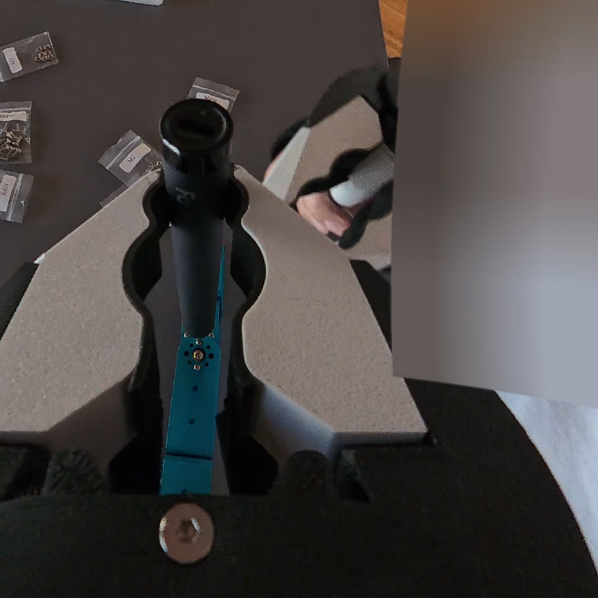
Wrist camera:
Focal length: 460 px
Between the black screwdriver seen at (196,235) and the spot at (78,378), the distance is 6.8 centimetres.
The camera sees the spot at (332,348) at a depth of 8.2 centimetres.
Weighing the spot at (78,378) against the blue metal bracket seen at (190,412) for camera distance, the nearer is the spot at (78,378).
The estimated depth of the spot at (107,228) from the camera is 9.7 centimetres.
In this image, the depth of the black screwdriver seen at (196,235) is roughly 12.9 centimetres.
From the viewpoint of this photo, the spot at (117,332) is 7.7 centimetres away.
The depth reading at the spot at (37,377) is 6.8 centimetres.
